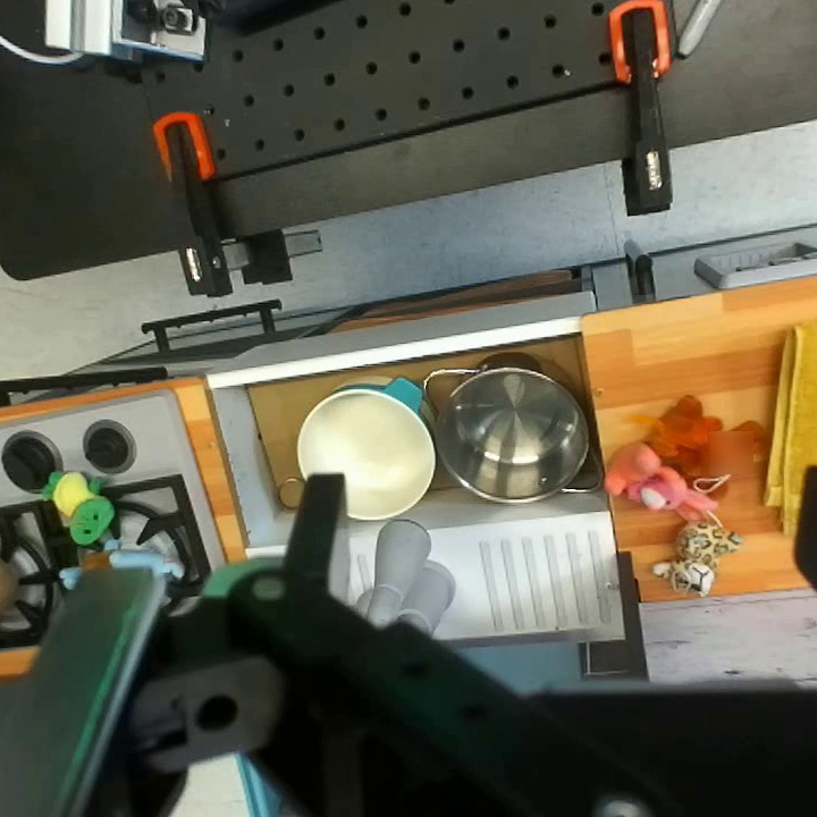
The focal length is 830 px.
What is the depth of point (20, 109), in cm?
52.8
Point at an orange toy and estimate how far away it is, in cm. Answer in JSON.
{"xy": [683, 437], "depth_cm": 63.2}
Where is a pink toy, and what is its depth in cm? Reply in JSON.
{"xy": [656, 482], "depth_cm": 62.6}
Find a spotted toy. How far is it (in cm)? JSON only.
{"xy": [698, 550], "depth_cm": 64.1}
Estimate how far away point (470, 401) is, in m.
0.724
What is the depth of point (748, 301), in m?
0.624
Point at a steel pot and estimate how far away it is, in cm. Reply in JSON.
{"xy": [514, 435], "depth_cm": 74.2}
